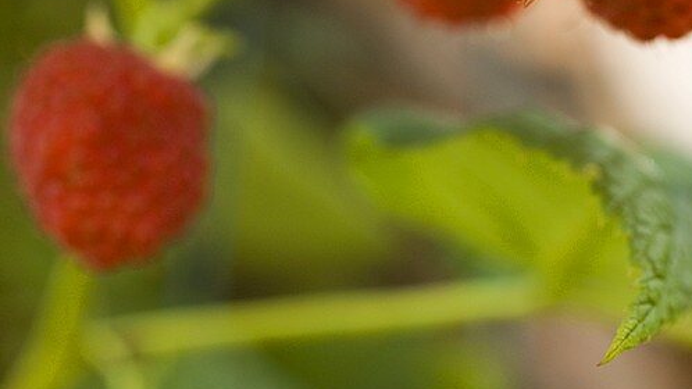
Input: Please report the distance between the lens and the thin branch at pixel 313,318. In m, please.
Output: Close to 0.305 m.
